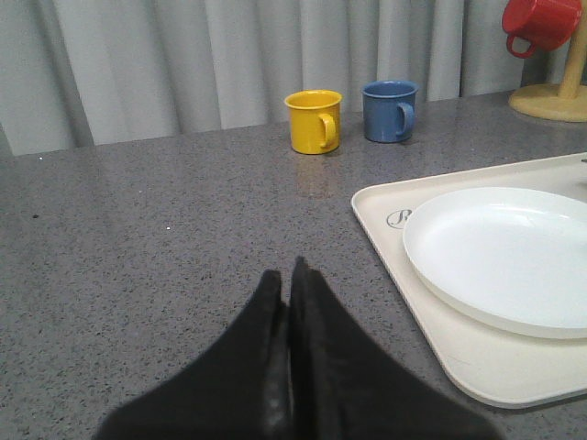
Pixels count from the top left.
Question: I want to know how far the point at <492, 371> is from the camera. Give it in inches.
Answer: Estimated at 11.2in.

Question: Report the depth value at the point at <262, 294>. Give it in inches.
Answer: Roughly 4.2in.

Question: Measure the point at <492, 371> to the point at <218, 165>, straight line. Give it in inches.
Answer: About 16.3in apart.

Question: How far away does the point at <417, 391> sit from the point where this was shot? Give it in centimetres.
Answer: It's 6.6cm away.

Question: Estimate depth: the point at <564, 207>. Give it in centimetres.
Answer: Close to 40.9cm.

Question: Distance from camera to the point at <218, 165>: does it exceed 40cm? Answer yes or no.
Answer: Yes.

